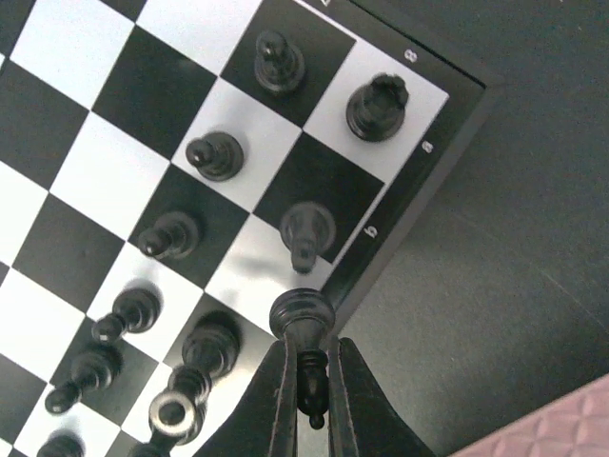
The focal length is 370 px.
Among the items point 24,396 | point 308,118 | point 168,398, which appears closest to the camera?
point 168,398

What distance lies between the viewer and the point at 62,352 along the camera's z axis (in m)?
0.134

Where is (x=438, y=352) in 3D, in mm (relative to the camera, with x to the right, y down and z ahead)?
(52, 47, 140)

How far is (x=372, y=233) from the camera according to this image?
12.1 cm

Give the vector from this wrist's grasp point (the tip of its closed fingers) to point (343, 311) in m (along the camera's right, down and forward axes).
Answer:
(0.011, -0.006, 0.030)

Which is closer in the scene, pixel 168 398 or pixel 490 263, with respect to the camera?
pixel 168 398

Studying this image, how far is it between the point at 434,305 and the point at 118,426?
125 mm

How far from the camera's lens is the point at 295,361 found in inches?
3.16

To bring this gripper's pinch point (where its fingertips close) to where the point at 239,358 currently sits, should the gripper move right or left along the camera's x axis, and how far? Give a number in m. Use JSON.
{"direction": "left", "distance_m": 0.024}

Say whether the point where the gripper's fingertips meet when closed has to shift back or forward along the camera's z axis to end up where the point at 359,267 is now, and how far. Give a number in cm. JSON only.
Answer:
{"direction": "forward", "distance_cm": 2.7}

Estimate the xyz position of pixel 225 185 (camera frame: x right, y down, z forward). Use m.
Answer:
(-0.024, -0.015, 0.122)

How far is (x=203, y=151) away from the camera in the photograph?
0.099 meters

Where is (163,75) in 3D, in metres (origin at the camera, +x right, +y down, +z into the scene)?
(-0.044, -0.049, 0.119)

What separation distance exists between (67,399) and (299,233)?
8.8 centimetres

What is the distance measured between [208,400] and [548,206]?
0.139 meters

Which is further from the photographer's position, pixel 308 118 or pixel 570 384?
pixel 570 384

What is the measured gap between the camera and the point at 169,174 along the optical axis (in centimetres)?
12.3

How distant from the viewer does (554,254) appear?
0.133 meters

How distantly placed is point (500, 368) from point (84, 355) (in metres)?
0.152

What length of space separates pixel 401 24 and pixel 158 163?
3.46 inches

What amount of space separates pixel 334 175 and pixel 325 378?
6.1cm

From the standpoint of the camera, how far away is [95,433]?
13.8cm

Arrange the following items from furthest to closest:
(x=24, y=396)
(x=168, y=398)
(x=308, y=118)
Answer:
(x=24, y=396) → (x=308, y=118) → (x=168, y=398)

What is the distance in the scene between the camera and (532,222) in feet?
0.432

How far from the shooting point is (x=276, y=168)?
0.394 ft

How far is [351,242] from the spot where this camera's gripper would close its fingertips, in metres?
0.041
